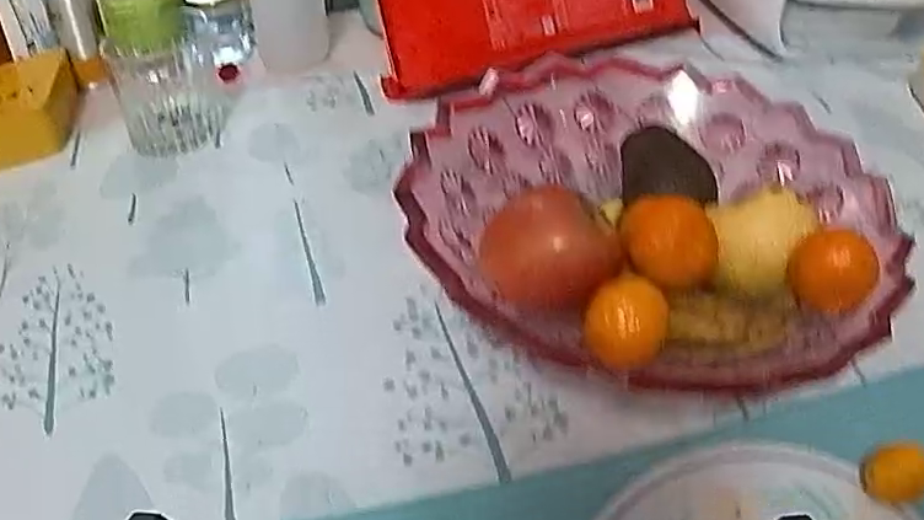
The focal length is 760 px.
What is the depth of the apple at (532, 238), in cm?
35.3
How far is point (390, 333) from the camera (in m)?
0.403
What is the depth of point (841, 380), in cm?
37.6
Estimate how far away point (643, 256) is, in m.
0.348
